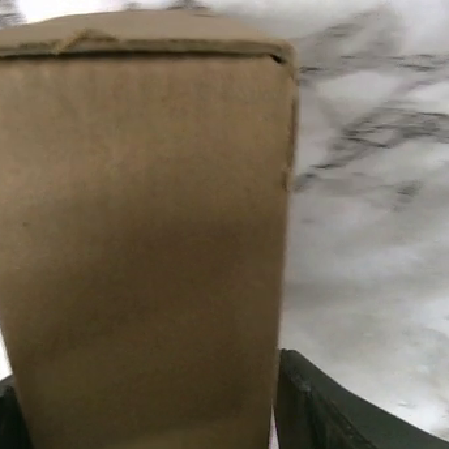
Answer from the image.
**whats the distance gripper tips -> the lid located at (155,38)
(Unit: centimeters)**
9.7

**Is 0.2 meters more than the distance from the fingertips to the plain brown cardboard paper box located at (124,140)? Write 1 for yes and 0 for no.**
1

